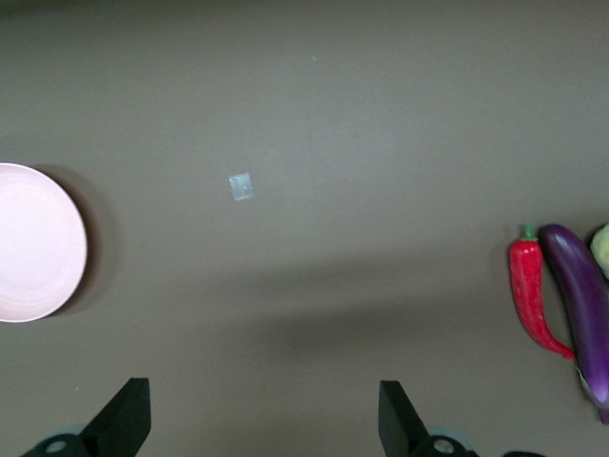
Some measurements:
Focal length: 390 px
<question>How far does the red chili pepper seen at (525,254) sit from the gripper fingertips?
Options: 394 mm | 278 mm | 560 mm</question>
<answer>394 mm</answer>
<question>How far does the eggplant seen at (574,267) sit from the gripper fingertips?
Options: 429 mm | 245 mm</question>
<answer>429 mm</answer>
